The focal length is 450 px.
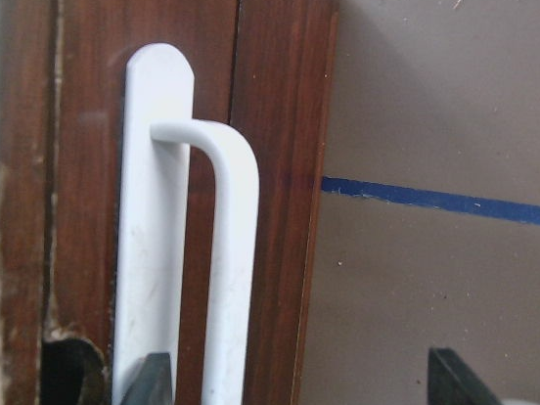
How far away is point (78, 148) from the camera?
115mm

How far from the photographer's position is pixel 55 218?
11.2cm

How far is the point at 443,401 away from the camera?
13.5cm

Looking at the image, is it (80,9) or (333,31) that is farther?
(333,31)

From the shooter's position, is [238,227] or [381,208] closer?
[238,227]

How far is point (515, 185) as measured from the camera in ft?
0.78

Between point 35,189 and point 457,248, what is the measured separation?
0.718ft

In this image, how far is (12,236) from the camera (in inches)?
4.04

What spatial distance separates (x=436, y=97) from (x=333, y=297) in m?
0.14

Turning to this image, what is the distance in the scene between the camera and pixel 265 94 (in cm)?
20.2

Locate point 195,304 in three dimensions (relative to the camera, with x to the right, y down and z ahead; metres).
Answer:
(-0.029, 0.040, 0.177)

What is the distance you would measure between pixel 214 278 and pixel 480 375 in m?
0.20

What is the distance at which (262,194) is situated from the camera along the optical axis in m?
0.21

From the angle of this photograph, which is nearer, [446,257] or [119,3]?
[119,3]

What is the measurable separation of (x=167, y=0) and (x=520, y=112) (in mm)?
189

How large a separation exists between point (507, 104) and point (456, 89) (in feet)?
0.09

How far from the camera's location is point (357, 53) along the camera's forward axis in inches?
10.71

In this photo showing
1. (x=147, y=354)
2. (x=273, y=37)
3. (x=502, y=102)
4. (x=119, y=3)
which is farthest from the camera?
(x=502, y=102)

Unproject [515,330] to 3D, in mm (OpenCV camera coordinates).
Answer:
(130, 68, 243)

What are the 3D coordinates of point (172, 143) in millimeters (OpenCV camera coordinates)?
(-30, -18, 139)

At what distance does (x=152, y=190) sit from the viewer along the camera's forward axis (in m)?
0.14

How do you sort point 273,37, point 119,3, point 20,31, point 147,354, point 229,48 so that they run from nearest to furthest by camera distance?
point 20,31 < point 119,3 < point 147,354 < point 229,48 < point 273,37
